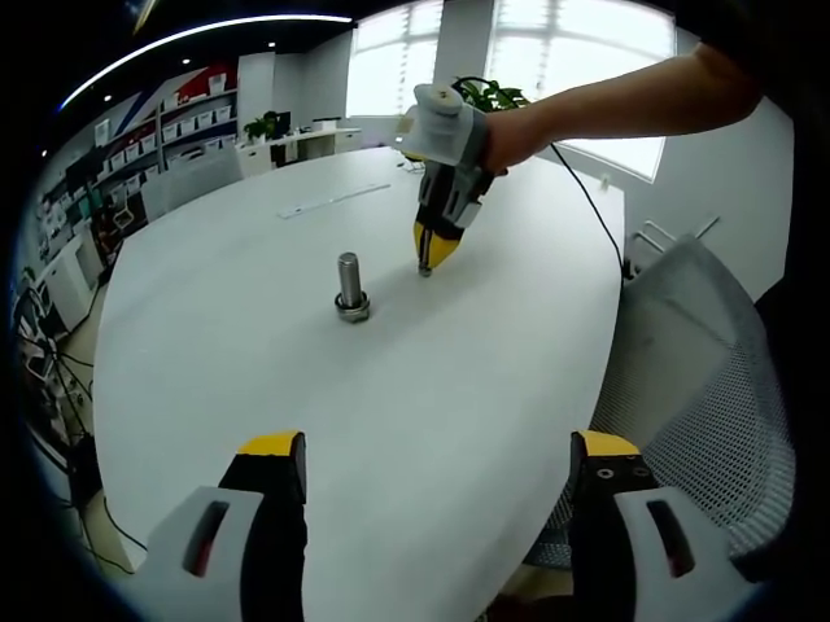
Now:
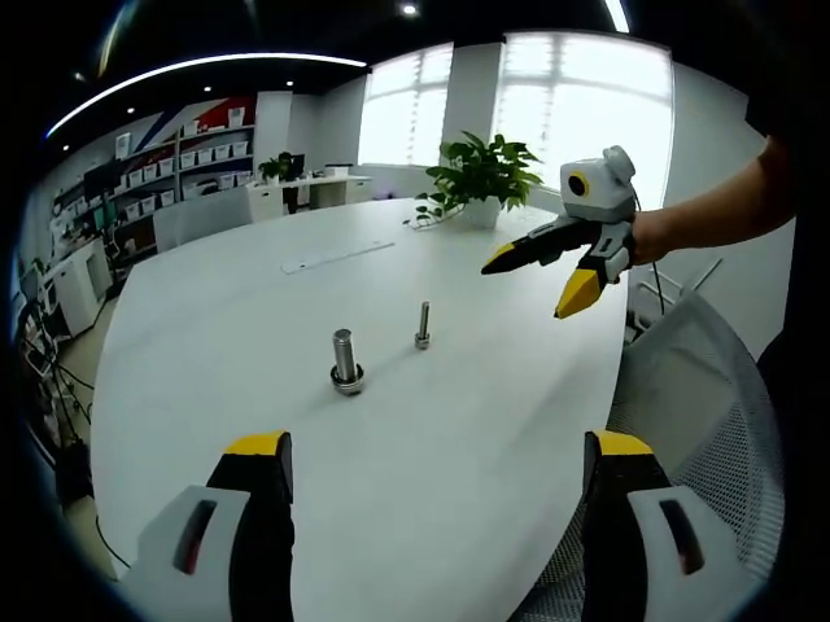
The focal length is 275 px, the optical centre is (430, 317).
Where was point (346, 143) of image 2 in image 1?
[334, 97]
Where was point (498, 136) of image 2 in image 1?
[492, 82]
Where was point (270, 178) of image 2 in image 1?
[256, 137]
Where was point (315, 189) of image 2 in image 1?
[303, 144]
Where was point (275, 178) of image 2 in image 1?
[261, 137]
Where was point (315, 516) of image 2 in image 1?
[326, 448]
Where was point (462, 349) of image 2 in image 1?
[465, 277]
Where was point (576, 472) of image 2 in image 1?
[585, 396]
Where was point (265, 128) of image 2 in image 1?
[248, 91]
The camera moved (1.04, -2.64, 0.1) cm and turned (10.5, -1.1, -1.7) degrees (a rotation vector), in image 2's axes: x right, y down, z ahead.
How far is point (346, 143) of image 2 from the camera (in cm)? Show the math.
In image 1: (334, 97)
Lens distortion: too large to triangulate
Estimated depth ≈ 384.2 cm
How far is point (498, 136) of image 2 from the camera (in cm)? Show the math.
In image 1: (492, 82)
Lens distortion: too large to triangulate
Estimated depth ≈ 80.0 cm
